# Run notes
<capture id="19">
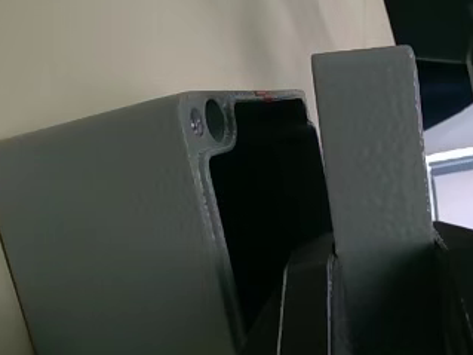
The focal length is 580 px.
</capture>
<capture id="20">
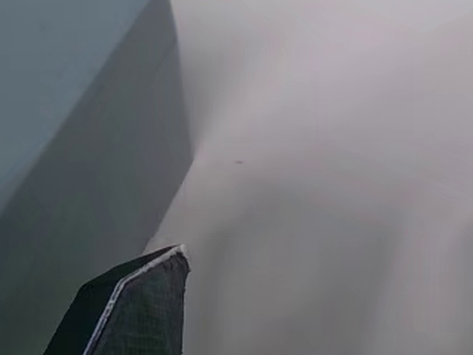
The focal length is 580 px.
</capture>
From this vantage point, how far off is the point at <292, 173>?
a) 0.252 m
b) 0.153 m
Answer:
b
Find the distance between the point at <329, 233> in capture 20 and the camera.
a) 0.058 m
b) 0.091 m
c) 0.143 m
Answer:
c
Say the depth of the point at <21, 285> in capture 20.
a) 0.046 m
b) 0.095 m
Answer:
b
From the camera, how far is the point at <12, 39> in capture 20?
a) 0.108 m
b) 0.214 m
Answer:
a
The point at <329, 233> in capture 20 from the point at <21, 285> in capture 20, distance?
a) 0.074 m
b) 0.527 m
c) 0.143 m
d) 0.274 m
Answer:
a
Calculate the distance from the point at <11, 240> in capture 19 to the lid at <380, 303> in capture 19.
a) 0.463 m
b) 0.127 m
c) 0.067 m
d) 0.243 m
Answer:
c
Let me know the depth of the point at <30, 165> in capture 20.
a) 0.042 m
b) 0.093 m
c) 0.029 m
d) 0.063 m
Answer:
b
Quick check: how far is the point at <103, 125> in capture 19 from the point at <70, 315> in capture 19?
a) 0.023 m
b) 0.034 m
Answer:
b
